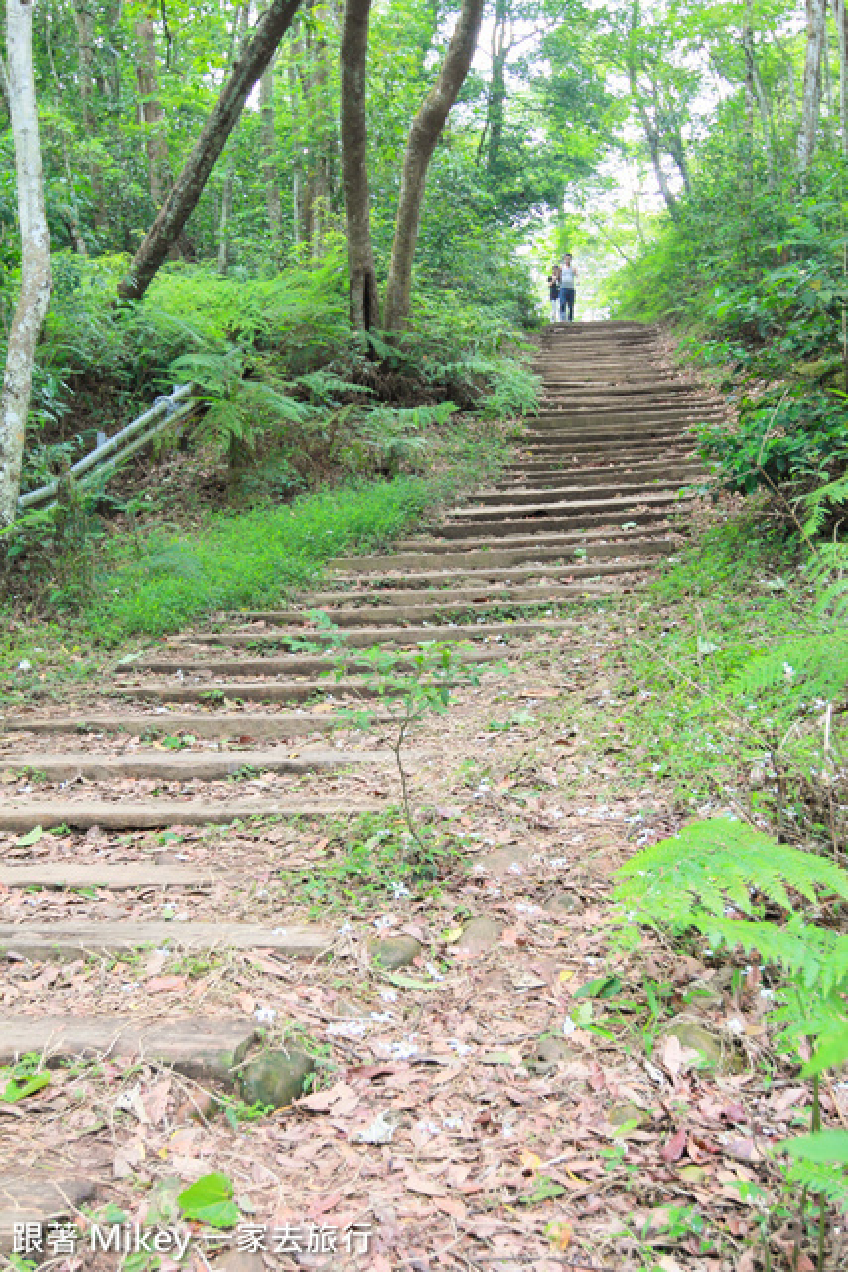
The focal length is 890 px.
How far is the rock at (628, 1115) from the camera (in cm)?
215.6
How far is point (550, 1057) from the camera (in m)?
2.40
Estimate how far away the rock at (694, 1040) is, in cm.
235.2
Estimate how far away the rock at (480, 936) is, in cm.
294.7
